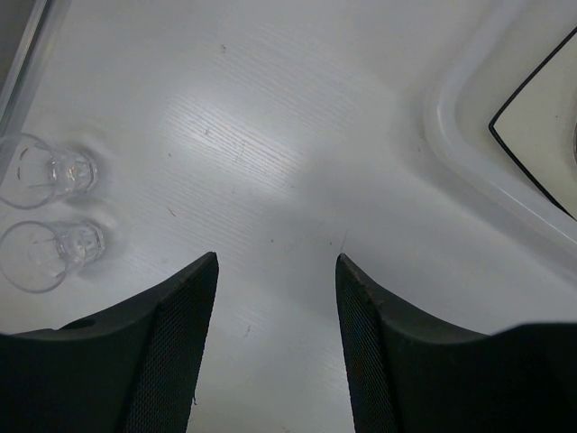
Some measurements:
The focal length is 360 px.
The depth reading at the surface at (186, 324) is 107 mm.
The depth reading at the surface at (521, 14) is 317 mm.
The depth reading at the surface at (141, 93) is 349 mm.
